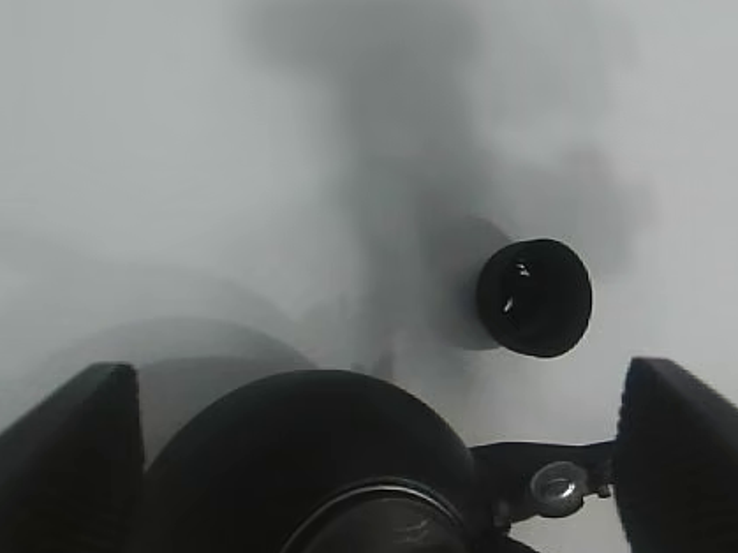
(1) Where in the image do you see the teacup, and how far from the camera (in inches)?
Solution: (534, 298), 15 in
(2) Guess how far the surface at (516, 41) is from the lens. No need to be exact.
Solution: That's 17 in.
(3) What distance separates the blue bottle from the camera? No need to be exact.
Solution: I can't spot any blue bottle.
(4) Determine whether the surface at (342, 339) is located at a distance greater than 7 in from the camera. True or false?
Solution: True
